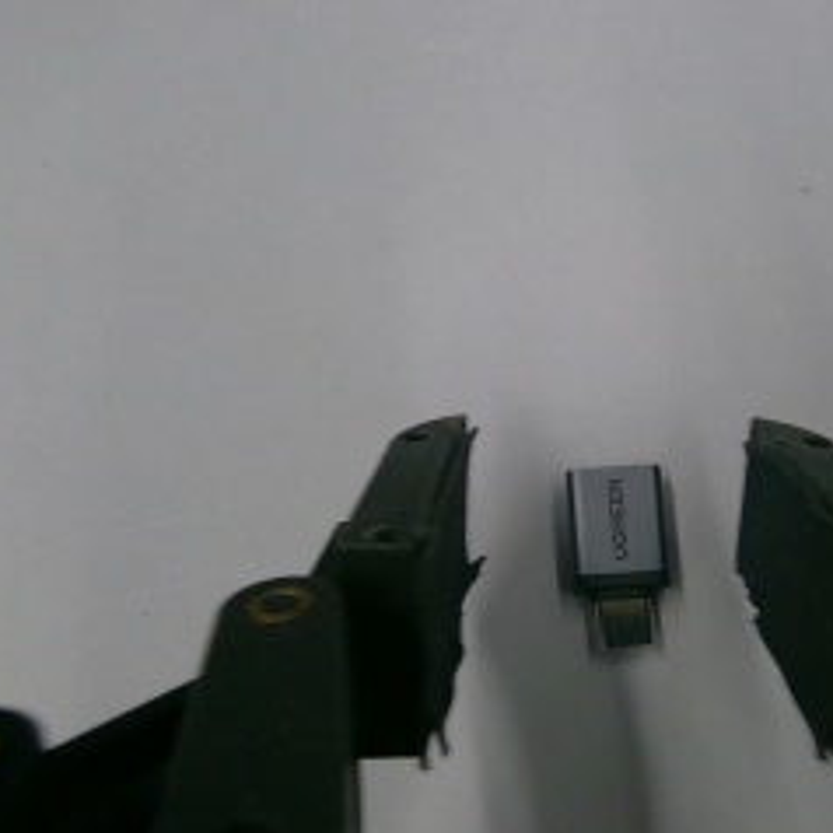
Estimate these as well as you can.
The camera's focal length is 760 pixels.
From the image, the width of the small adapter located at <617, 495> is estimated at 1.4 centimeters.
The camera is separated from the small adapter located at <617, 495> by 11.3 centimeters.
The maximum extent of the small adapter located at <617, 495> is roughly 2.6 centimeters.
